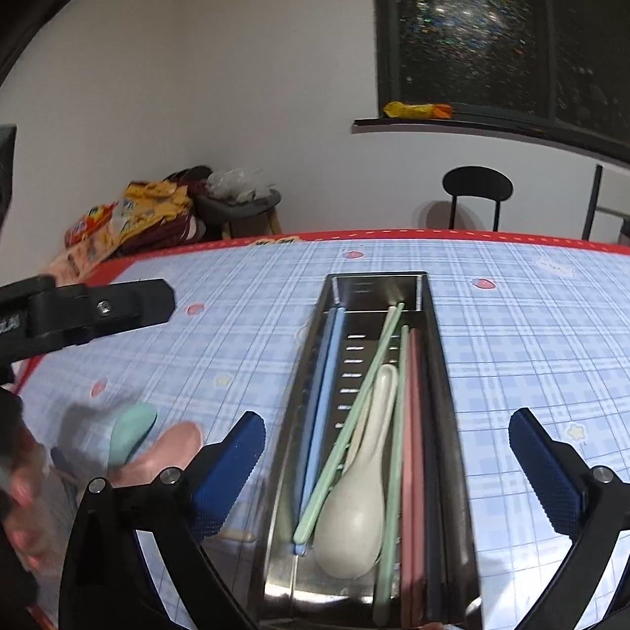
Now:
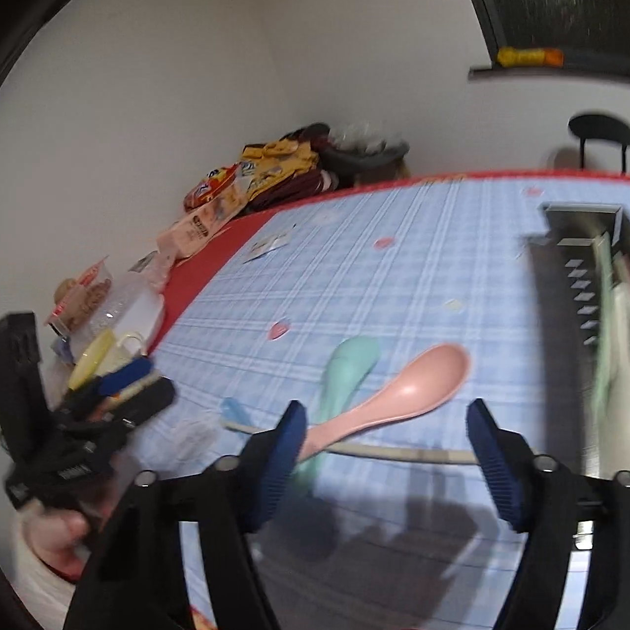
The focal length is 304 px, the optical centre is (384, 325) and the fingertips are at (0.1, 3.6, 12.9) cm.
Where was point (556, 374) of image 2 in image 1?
[276, 460]
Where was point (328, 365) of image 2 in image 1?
[114, 428]
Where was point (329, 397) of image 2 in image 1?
[111, 456]
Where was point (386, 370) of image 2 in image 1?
[156, 437]
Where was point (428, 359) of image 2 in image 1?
[171, 434]
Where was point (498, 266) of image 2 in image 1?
[277, 339]
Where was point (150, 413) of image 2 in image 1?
out of view
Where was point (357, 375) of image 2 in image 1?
[134, 439]
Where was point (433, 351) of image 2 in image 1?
[176, 427]
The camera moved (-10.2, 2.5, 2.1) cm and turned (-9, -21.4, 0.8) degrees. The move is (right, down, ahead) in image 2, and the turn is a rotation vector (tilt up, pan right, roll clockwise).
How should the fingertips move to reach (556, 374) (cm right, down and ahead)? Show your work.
Same point in image 1: (276, 460)
Lens distortion: too large to triangulate
Depth by eye ≈ 17.6 cm
Right of the camera ≈ 11.4 cm
Down from the camera ≈ 3.2 cm
Offset = (right, down, depth) - fingertips = (11.4, 3.2, 17.6) - (0.1, 3.6, 12.9) = (11.3, -0.4, 4.7) cm
Would closing now pinch that exact spot? no
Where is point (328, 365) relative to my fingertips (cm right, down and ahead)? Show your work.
Same point in image 1: (114, 428)
Lens distortion: too large to triangulate
Depth by eye ≈ 22.3 cm
Right of the camera = (x - centre x) * depth / focal length = (328 - 384) * 22.3 / 304 = -4.1 cm
Down from the camera = (y - centre y) * depth / focal length = (365 - 325) * 22.3 / 304 = 2.9 cm
Offset = (right, down, depth) - fingertips = (-4.1, 2.9, 22.3) - (0.1, 3.6, 12.9) = (-4.2, -0.7, 9.4) cm
Would closing now pinch that exact spot? no
